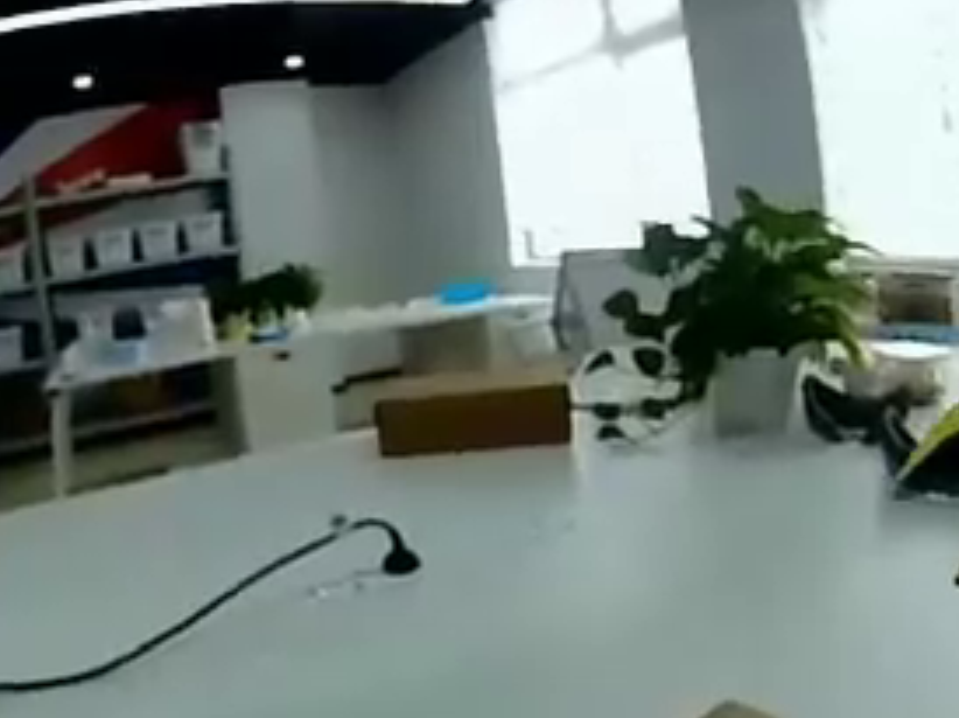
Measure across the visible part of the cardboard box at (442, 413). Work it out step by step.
Actual span ≈ 29.6 cm
Endpoints: (375, 419), (567, 403)
Span in pixels = sqrt((567 - 375)^2 + (419 - 403)^2) = 193 px
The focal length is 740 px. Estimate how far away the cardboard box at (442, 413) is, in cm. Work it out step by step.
Distance = focal length * actual span / span in pixels = 740 * 29.6 / 193 = 113.5 cm
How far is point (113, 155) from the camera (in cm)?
534.5
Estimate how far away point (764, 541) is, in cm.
70.1
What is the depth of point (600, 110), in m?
3.821
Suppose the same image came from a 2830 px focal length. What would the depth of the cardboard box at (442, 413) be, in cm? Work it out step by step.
Distance = focal length * actual span / span in pixels = 2830 * 29.6 / 193 = 434.0 cm
